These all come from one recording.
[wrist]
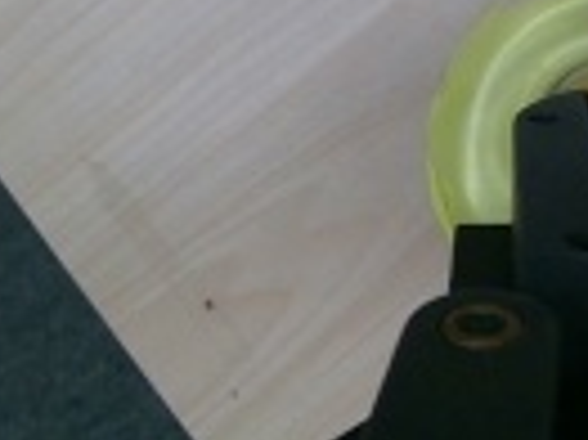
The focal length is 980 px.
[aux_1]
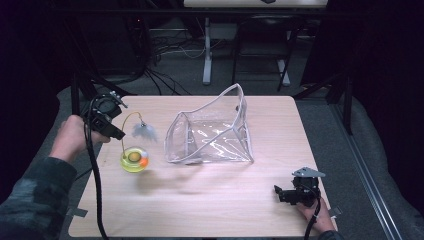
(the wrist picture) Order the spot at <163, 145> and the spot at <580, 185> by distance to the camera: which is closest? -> The spot at <580, 185>
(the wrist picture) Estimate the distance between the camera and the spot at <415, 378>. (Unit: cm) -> 7.0 centimetres
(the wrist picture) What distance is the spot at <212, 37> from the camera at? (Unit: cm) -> 34.6 centimetres
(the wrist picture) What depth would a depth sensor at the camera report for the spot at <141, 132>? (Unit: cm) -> 35.8 centimetres
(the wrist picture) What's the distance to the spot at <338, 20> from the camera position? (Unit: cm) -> 33.0 centimetres
